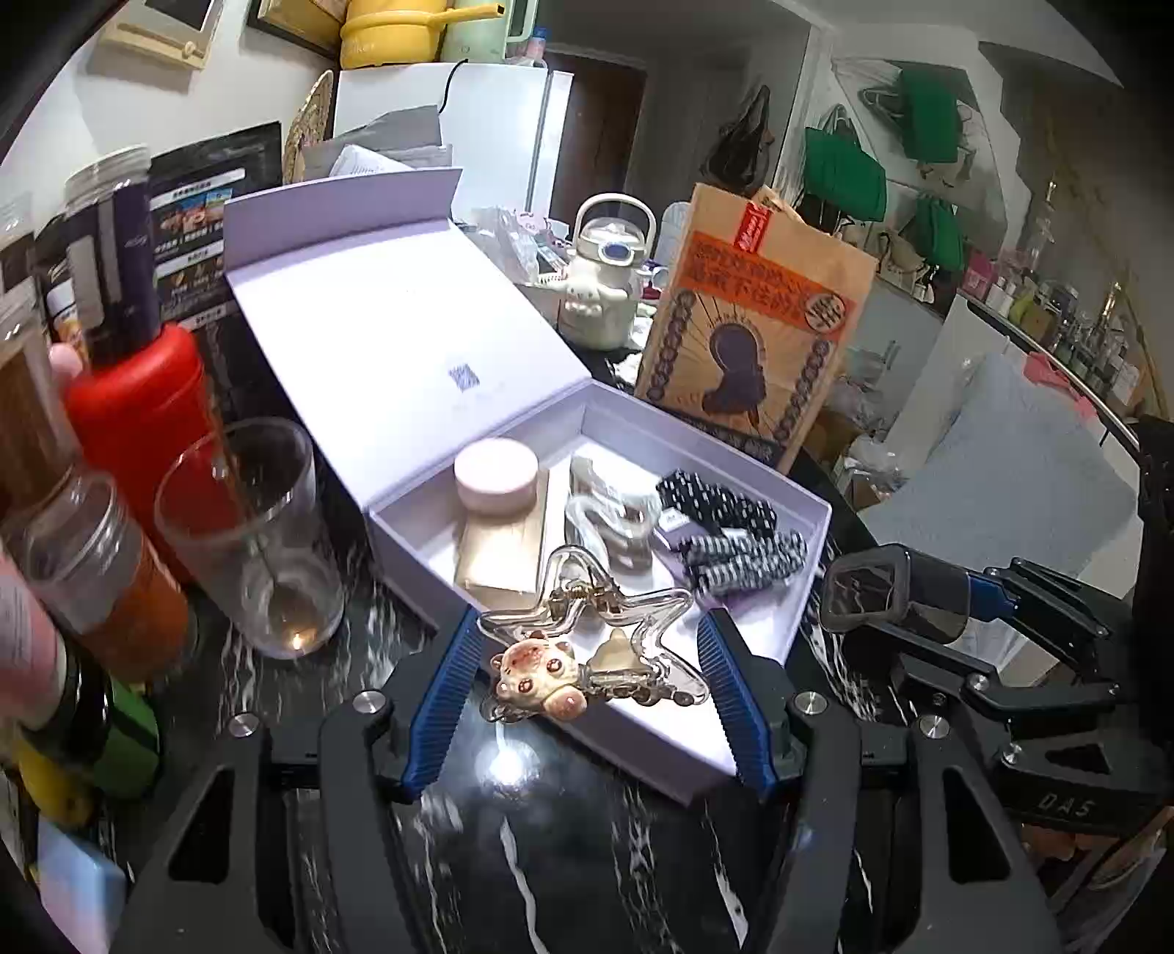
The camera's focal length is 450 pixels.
[request] If every pixel's x were replaced by width minus x, which side would the lid land on, left or right?
[reply] right
[request] Turn this picture through a full turn: is the lid then on the right or left of it?
[reply] left
[request] Which image half, right or left, should the arm drop a lid in so it is on the other side from the part of the open lavender box at (764, 485)?
[reply] left
